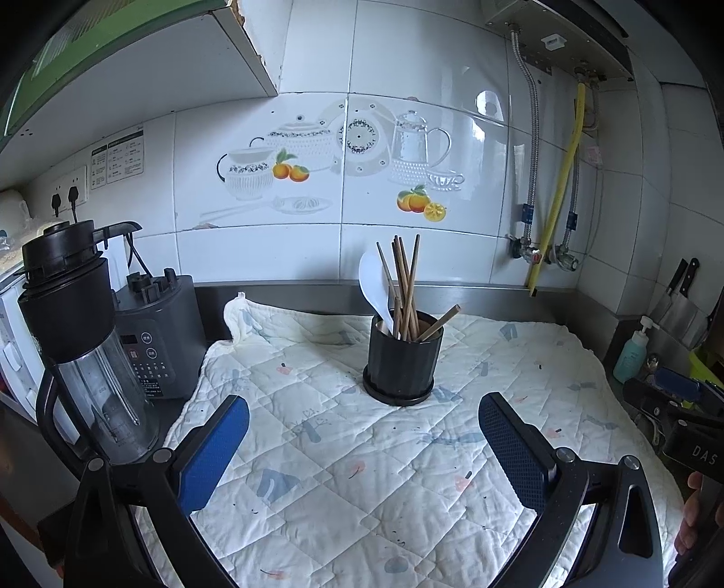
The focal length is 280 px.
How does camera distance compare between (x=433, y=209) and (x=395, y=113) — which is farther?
(x=433, y=209)

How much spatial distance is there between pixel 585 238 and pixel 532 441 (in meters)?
0.78

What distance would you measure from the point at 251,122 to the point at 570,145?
2.055 feet

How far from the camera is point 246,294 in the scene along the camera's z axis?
0.49 meters

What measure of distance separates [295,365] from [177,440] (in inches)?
9.41

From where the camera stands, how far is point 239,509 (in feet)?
0.73

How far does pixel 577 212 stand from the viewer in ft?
1.72

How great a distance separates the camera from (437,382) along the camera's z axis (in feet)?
1.47

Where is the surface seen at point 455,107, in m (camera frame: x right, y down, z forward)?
(0.179, -0.399, 0.405)

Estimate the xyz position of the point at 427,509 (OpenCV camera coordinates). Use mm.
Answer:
(70, 210, 242)

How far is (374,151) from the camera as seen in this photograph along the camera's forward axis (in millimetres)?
435

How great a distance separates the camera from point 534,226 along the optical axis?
0.53 meters

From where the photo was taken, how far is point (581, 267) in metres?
0.60

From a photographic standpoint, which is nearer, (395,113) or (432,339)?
(432,339)

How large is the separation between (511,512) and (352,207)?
1.721 feet

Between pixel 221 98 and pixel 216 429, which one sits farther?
pixel 221 98

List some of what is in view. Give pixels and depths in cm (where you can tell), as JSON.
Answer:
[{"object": "white spoon", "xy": [376, 289], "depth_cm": 41.3}, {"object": "label sticker", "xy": [117, 162]}, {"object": "black holder", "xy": [402, 362], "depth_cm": 36.9}, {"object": "chopsticks", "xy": [406, 289], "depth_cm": 43.4}]

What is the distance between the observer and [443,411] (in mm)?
386
